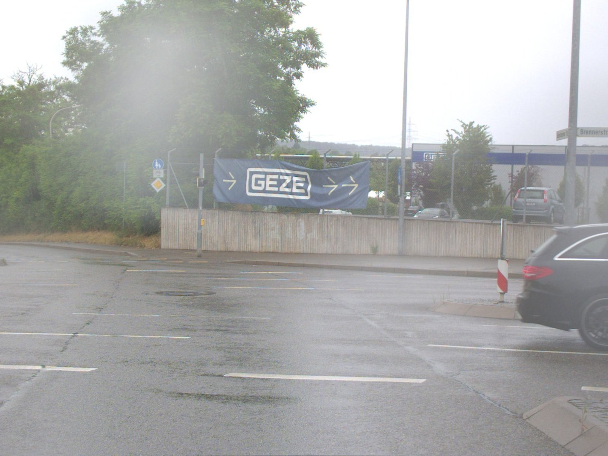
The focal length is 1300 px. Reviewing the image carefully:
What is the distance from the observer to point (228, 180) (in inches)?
1775

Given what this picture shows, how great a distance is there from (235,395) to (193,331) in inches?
217

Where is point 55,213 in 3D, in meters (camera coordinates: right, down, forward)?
(-14.46, -0.84, 75.58)

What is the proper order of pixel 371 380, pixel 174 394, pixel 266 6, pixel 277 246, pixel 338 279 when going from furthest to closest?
pixel 266 6 > pixel 277 246 > pixel 338 279 > pixel 371 380 > pixel 174 394

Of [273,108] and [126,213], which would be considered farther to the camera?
[126,213]

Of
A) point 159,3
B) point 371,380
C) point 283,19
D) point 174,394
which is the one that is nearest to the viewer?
point 174,394

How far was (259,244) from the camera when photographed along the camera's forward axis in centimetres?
4409

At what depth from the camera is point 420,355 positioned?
13.4 m

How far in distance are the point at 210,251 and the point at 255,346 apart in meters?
27.1

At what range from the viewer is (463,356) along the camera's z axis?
13.8m

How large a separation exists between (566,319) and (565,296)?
258mm

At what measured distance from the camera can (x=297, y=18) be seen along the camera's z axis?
171ft

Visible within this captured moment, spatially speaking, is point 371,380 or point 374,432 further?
point 371,380

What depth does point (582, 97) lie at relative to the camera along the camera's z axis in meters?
19.8

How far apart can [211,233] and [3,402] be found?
31136 millimetres

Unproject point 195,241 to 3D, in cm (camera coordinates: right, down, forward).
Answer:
(-386, 49, 4624)

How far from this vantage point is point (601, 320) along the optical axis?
1476 centimetres

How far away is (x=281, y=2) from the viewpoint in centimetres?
5055

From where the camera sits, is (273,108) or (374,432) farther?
(273,108)

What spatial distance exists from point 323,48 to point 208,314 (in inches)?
1301

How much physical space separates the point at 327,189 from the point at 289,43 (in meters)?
9.80

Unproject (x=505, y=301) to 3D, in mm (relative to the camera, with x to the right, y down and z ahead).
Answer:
(2311, 834, 14918)

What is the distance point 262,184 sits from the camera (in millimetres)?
44198
